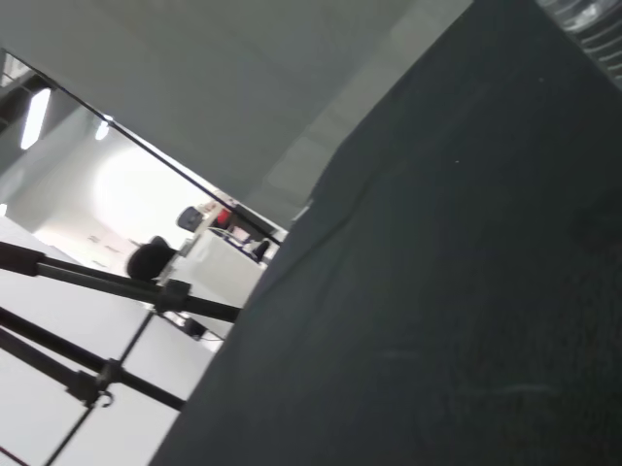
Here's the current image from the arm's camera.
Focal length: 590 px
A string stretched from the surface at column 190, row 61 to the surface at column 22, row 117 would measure 4.7 m.
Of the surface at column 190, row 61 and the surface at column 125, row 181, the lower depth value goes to the surface at column 190, row 61.
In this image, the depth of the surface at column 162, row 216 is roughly 5.9 m.
